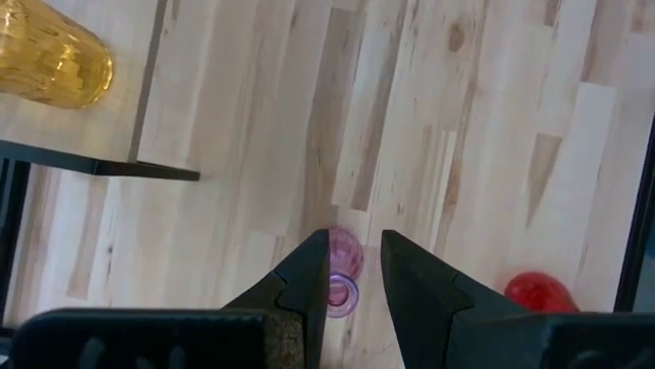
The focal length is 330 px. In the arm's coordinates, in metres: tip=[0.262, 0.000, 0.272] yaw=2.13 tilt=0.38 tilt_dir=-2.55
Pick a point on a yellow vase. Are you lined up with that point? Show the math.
Yellow vase: at (55, 59)
Where the gripper would land: (343, 210)
Error right in the image ~ -0.178 m
Error up in the image ~ 0.101 m
Image right, in the arm's axes = (cos(yaw), sin(yaw)) = (cos(2.13), sin(2.13)) = (-0.531, 0.848)
Image up, in the arm's axes = (-sin(yaw), cos(yaw)) = (-0.848, -0.531)
Move = error right * image right + error up * image up = -0.178 * (-0.531, 0.848) + 0.101 * (-0.848, -0.531) = (0.009, -0.205) m
Goal = tip + move = (0.262, 0.000) + (0.009, -0.205) = (0.271, -0.205) m
Length of the move = sqrt(0.009**2 + (-0.205)**2) = 0.205 m
Lined up (within 0.02 m)? 0.205 >= 0.02, so no
